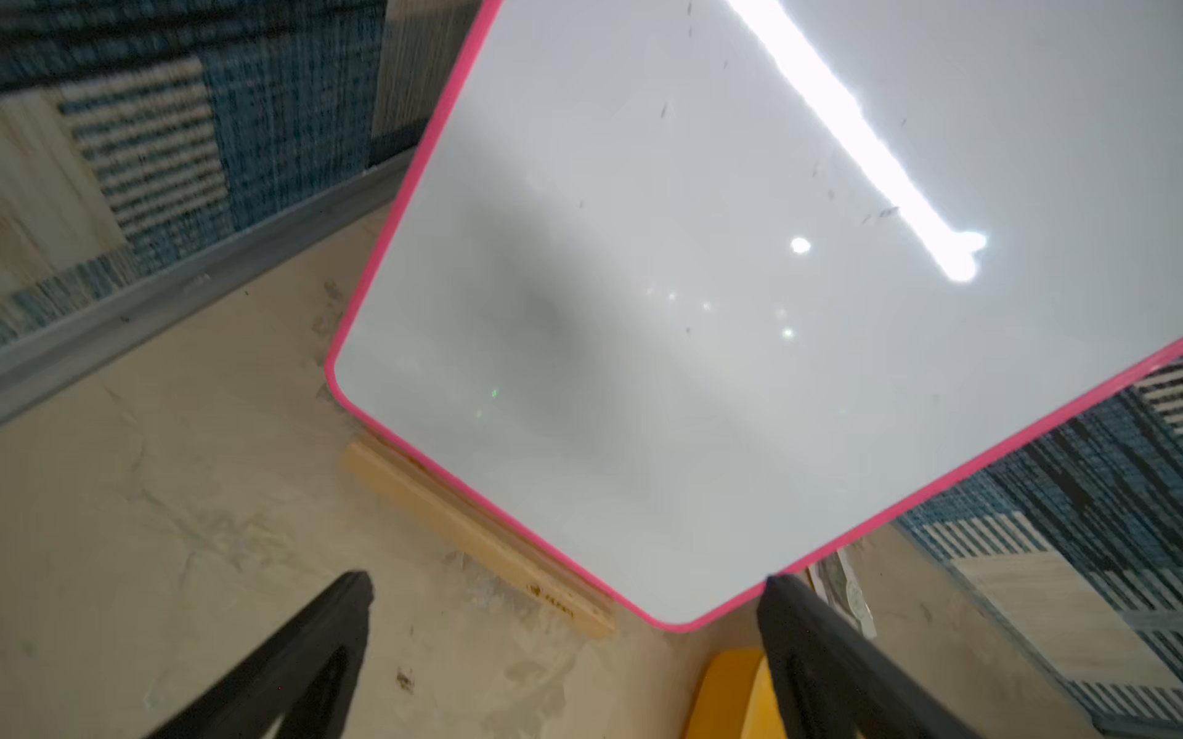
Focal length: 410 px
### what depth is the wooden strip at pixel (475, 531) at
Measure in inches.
9

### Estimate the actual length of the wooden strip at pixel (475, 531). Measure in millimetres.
187

